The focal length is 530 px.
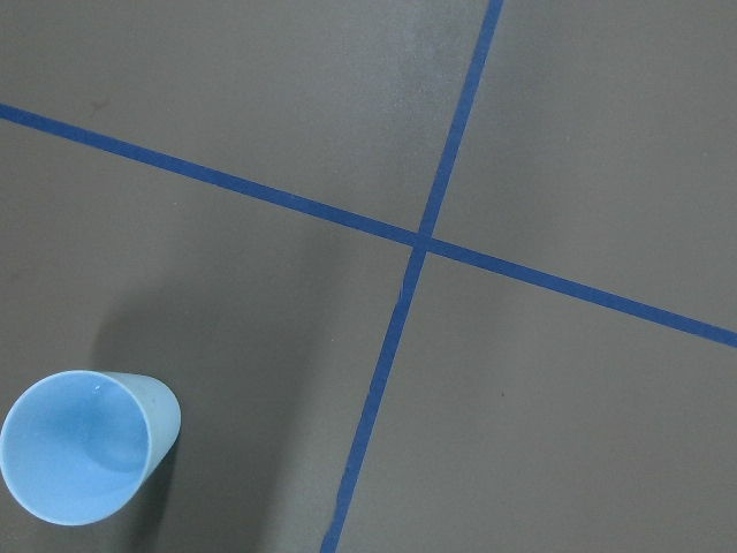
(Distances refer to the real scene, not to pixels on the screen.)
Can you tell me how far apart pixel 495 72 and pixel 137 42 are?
10.14 inches

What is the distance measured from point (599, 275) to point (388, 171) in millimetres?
168

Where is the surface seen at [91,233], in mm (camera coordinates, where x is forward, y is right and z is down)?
(363, -190, -28)

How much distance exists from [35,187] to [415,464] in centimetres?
32.2

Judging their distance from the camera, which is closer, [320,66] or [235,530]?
[235,530]

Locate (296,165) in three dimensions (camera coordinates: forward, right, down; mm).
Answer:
(374, -51, -77)

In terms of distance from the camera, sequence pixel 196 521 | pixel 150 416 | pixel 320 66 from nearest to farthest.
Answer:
pixel 150 416
pixel 196 521
pixel 320 66

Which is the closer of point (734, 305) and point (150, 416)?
point (150, 416)

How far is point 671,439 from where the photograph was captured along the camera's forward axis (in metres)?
0.37

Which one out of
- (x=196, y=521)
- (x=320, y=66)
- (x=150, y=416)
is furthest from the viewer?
(x=320, y=66)

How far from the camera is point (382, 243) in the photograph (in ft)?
1.22

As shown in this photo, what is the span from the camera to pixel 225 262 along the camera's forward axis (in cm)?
36.6

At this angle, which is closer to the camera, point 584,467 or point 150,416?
point 150,416

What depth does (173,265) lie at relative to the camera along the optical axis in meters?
0.36

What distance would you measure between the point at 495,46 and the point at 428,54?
50 mm

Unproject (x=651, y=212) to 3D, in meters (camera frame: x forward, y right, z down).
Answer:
(0.384, 0.205, -0.045)

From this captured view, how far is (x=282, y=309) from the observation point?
365 mm

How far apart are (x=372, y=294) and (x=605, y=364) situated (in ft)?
0.56

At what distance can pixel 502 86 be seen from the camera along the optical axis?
38.7cm

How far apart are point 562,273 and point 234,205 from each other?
23.6cm

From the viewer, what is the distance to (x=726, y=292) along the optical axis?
38.2 centimetres

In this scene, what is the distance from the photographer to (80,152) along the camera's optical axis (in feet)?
1.21

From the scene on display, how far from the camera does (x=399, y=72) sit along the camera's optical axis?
15.12 inches
